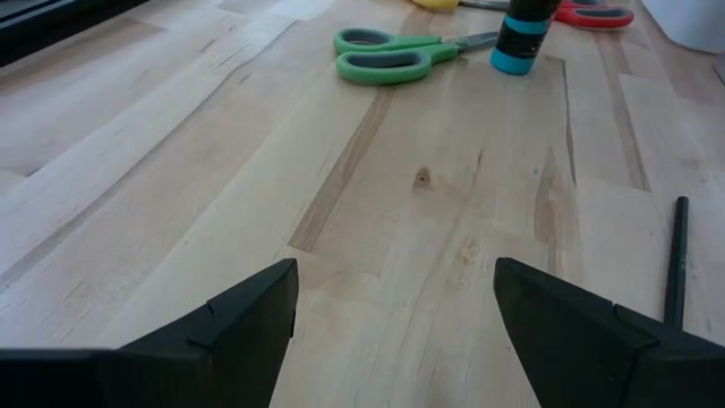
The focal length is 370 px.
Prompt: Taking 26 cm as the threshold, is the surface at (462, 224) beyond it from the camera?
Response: no

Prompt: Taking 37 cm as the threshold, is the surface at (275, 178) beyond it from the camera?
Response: no

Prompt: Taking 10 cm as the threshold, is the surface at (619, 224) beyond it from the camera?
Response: yes

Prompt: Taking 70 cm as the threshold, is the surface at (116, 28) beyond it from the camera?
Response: no

